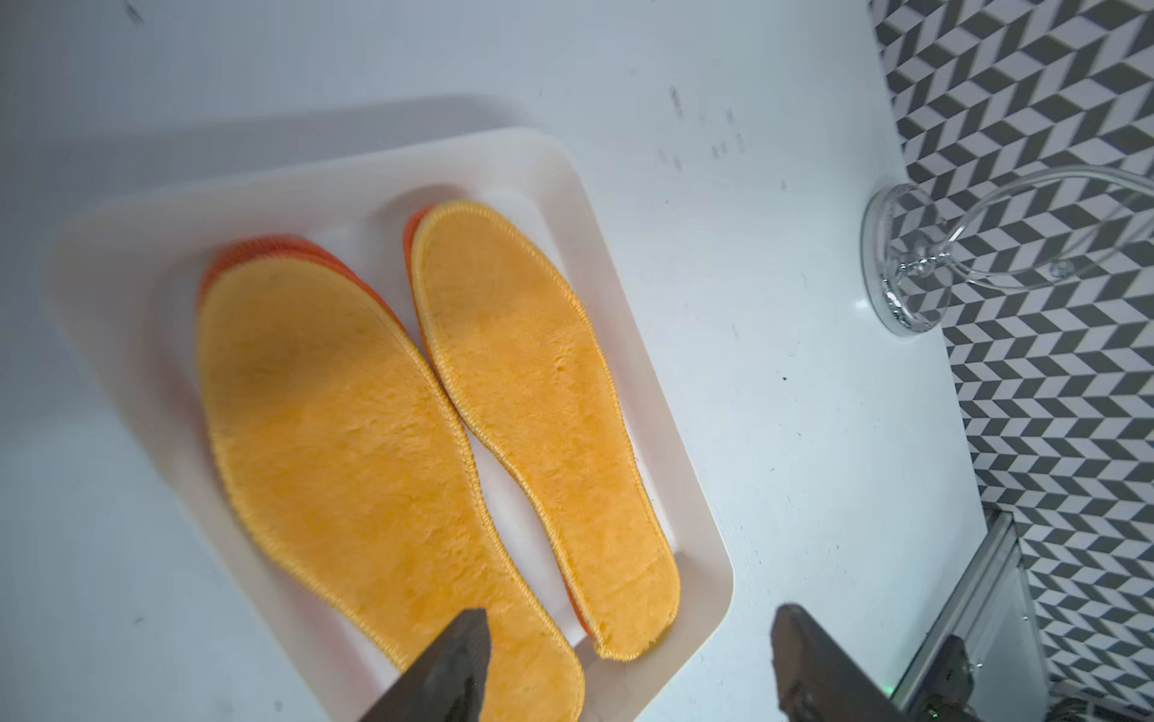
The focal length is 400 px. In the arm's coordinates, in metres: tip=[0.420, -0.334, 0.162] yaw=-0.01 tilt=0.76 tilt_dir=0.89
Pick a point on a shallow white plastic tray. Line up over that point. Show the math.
Shallow white plastic tray: pixel (374, 186)
Spot straight below the gripper: (483, 517)
Offset right in the picture ≈ -0.052 m
Offset up in the picture ≈ 0.142 m
Picture right, in the arm's axes = (cos(yaw), sin(yaw)) = (cos(-0.01), sin(-0.01)) = (1.000, -0.010)
Picture up, in the arm's axes = (-sin(yaw), cos(yaw)) = (0.010, 1.000)
Move = offset right * picture right + offset up * picture up = -0.052 * (1.000, -0.010) + 0.142 * (0.010, 1.000) = (-0.051, 0.143) m
Goal = tip + move = (0.420, -0.334) + (-0.051, 0.143) = (0.369, -0.191) m
Length of the move = sqrt((-0.051)^2 + 0.143^2) = 0.152 m
Already lined up (within 0.02 m)? 0.152 >= 0.02, so no
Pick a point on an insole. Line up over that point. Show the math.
Insole: pixel (342, 455)
Spot straight below the gripper: (483, 517)
Offset right in the picture ≈ -0.058 m
Offset up in the picture ≈ 0.030 m
Picture right, in the arm's axes = (cos(yaw), sin(yaw)) = (cos(-0.01), sin(-0.01)) = (1.000, -0.010)
Picture up, in the arm's axes = (-sin(yaw), cos(yaw)) = (0.010, 1.000)
Move = offset right * picture right + offset up * picture up = -0.058 * (1.000, -0.010) + 0.030 * (0.010, 1.000) = (-0.058, 0.031) m
Goal = tip + move = (0.420, -0.334) + (-0.058, 0.031) = (0.362, -0.303) m
Length of the move = sqrt((-0.058)^2 + 0.031^2) = 0.066 m
Already lined up (within 0.02 m)? 0.066 >= 0.02, so no
